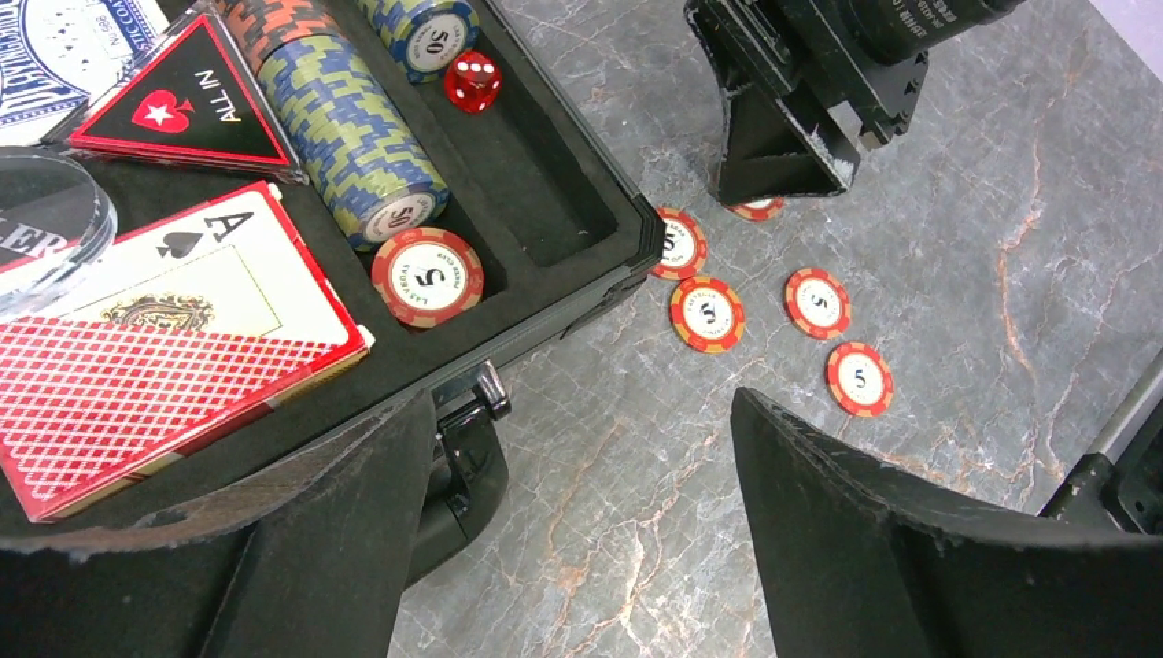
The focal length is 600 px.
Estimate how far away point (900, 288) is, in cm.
33.6
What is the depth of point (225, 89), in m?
0.192
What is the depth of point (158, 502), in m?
0.160
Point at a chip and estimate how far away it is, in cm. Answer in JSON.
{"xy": [708, 318], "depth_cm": 29.1}
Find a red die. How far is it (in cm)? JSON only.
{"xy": [473, 74], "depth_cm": 24.2}
